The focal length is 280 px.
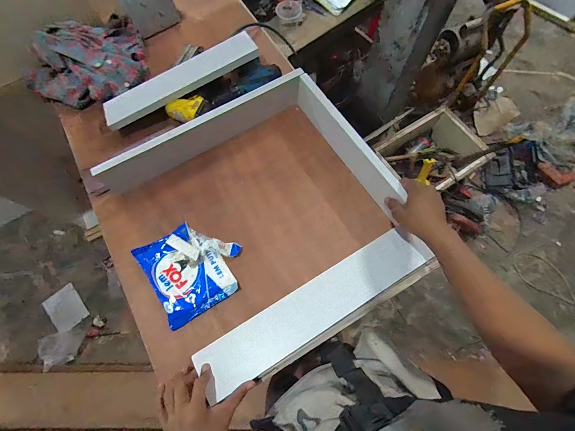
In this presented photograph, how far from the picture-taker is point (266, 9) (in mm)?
1049

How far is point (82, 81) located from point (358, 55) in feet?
3.651

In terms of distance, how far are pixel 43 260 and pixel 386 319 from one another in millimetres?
1876

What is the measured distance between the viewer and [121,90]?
2.279 feet

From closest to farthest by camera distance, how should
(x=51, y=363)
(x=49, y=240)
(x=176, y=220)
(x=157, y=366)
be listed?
(x=157, y=366)
(x=176, y=220)
(x=51, y=363)
(x=49, y=240)

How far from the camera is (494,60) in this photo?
161.7 centimetres

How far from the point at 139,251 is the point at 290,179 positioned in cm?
35.4

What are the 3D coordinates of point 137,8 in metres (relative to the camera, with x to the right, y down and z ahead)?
(-0.381, -0.526, 0.712)

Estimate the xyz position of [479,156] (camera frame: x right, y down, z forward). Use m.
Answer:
(1.008, -0.309, 1.474)

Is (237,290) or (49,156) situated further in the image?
(49,156)

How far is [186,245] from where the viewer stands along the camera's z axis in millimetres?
585

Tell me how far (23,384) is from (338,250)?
1773 millimetres

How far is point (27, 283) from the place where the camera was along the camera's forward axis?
4.975ft

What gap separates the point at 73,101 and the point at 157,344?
617 mm

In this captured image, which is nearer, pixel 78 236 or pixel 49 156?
pixel 49 156

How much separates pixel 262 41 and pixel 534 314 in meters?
0.852

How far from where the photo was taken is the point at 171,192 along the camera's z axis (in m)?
0.632

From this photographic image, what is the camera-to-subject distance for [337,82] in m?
1.372

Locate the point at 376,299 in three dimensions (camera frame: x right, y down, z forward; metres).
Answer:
(0.178, 0.170, 0.564)

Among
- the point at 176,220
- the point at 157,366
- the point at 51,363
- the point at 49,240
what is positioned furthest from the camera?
the point at 49,240

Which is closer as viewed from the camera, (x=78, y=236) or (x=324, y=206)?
(x=324, y=206)

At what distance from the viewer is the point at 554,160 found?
1.609 meters

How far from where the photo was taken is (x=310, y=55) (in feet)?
4.108
